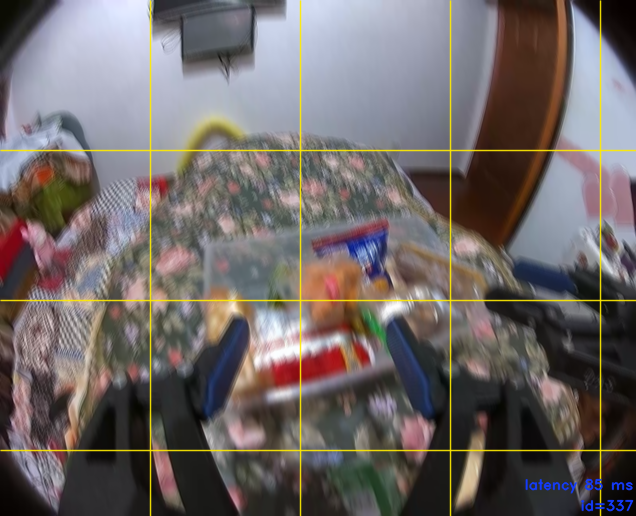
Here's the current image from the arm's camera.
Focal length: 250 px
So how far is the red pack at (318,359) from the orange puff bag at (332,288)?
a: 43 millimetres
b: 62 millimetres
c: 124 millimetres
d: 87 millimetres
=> b
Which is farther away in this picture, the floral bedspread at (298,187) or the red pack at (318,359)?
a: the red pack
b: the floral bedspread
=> b
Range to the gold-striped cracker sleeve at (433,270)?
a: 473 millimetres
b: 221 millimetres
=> b
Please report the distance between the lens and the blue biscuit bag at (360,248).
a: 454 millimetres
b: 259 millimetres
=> b
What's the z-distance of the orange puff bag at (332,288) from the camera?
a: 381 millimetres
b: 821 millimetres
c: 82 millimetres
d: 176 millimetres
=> d
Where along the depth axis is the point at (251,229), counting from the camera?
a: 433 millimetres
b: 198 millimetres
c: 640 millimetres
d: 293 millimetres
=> a
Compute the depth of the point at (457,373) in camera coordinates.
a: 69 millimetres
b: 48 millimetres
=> a
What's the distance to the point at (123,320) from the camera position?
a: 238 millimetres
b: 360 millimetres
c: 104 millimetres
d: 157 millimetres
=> a
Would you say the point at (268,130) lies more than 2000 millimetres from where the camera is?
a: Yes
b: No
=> b
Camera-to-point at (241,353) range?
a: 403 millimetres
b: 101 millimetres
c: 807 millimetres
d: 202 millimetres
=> b
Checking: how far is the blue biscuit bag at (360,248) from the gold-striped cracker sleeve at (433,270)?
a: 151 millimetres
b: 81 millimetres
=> b
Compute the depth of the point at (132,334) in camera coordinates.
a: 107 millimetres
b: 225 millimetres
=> b
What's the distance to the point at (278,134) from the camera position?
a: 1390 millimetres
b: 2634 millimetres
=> a
